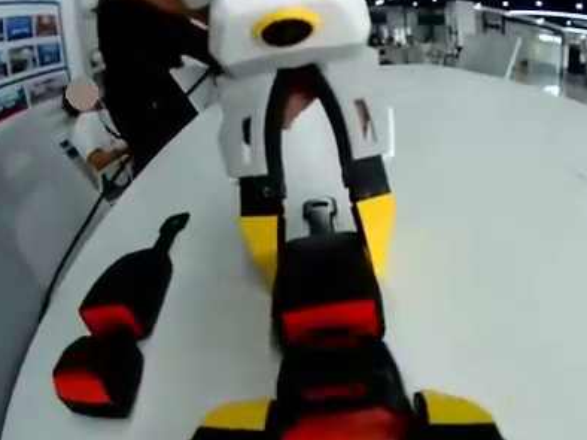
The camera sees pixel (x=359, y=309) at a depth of 12.6 centimeters.
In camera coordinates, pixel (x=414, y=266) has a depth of 18.5 centimeters.
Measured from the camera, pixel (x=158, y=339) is 17.1 centimeters away.
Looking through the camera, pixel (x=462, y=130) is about 40.6 centimeters away.
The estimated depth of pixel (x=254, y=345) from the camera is 15.7 centimeters.
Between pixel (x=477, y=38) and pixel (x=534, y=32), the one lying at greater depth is pixel (x=534, y=32).
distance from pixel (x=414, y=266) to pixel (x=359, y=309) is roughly 7.6 centimeters
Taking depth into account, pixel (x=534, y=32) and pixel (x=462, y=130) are 626.5 centimeters apart.
